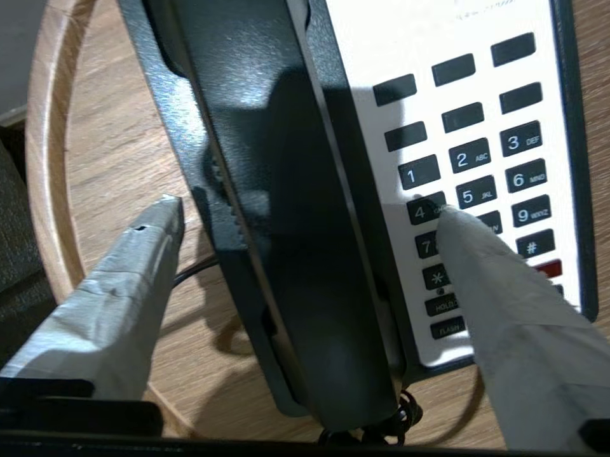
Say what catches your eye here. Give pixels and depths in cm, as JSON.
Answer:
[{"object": "long matte black handset", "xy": [272, 190], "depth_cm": 12.8}]

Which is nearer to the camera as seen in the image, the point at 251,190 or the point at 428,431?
the point at 251,190

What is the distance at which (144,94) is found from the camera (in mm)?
192

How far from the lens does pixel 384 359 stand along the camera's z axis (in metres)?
0.15

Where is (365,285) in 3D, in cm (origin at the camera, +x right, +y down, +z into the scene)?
(2.0, 1.9, 13.9)

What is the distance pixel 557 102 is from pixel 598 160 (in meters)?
0.07

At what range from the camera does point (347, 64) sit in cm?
16.4

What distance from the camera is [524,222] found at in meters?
0.18

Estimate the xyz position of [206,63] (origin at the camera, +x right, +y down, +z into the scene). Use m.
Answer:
(-0.028, -0.047, 0.116)

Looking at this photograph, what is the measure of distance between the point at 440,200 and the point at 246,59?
0.10 m

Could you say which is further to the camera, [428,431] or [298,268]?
[428,431]

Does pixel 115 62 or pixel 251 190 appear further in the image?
pixel 115 62

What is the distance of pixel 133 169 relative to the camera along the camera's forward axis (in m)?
0.20

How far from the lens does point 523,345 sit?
95 millimetres

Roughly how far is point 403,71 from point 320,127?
6.3cm

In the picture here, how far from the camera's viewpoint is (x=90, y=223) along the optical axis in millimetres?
201

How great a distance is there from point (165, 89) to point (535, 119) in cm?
14.6

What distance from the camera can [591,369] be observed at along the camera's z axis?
8.4 centimetres
